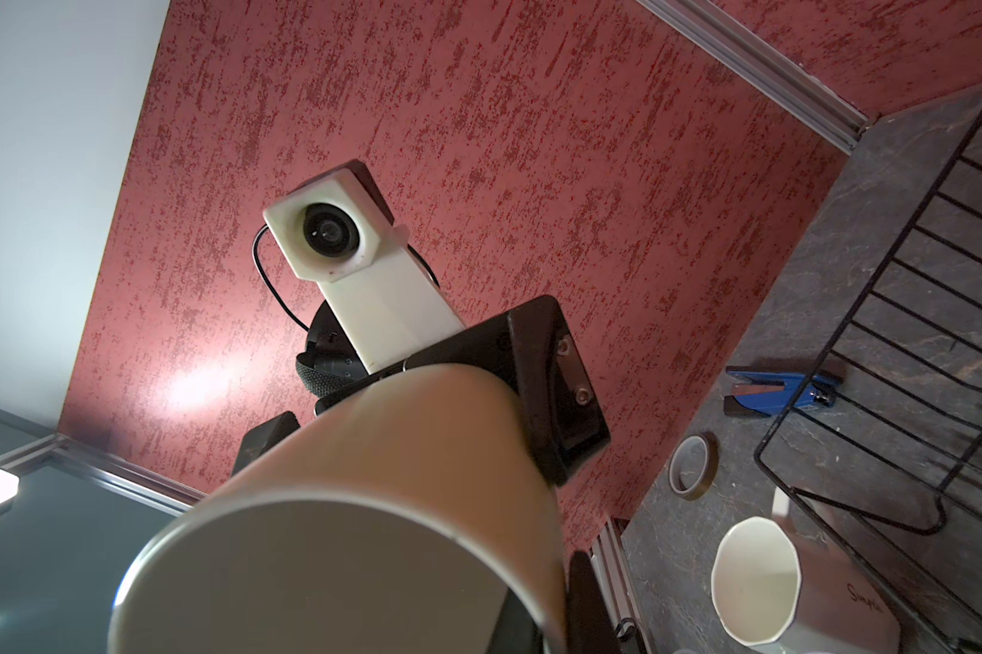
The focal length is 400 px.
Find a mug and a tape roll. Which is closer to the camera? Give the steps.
Mug: pixel (797, 603), depth: about 26.0 cm
Tape roll: pixel (693, 462), depth: about 60.0 cm
Comparison: 26.0 < 60.0
Answer: mug
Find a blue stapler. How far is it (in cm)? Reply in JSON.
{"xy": [761, 392], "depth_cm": 50.0}
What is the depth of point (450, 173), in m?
0.619
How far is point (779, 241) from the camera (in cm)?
66.9
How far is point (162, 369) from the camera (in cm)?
66.6
